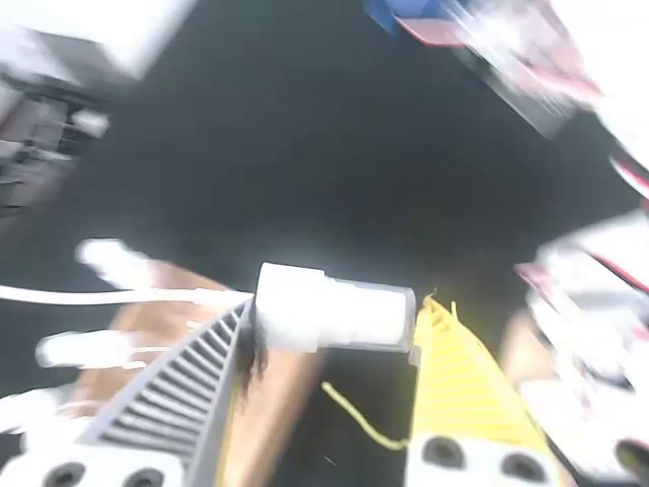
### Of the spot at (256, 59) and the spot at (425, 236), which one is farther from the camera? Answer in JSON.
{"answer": "spot at (256, 59)"}

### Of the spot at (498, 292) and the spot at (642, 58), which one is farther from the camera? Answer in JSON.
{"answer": "spot at (642, 58)"}

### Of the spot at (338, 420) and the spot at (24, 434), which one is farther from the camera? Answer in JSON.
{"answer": "spot at (24, 434)"}

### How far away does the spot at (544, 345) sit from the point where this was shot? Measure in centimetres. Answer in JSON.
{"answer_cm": 35.9}

